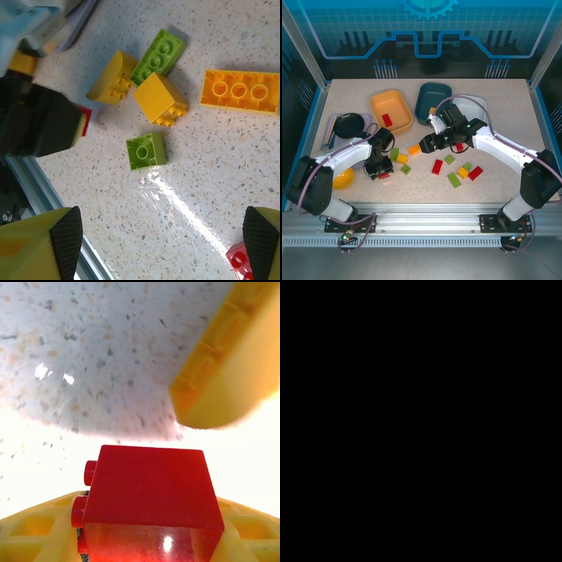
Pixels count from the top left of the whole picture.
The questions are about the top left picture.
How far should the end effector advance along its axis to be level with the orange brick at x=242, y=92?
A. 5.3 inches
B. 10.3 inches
A.

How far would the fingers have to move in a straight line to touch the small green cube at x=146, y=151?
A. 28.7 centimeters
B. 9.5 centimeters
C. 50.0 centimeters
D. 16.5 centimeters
D.

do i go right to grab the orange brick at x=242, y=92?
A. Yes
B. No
A.

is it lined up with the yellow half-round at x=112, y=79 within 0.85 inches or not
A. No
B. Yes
A.

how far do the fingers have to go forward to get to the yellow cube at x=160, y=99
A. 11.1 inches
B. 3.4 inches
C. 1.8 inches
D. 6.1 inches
D.

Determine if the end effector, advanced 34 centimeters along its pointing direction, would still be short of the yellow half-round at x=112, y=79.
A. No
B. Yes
A.

